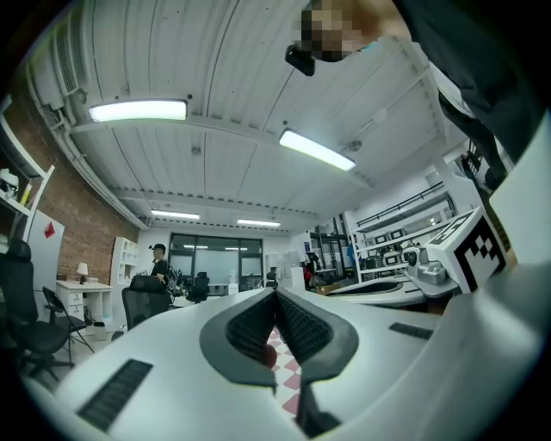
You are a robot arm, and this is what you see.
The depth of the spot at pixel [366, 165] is 2.13 m.
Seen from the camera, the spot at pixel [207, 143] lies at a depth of 1.60 m.
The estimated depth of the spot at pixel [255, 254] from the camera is 5.22 m.
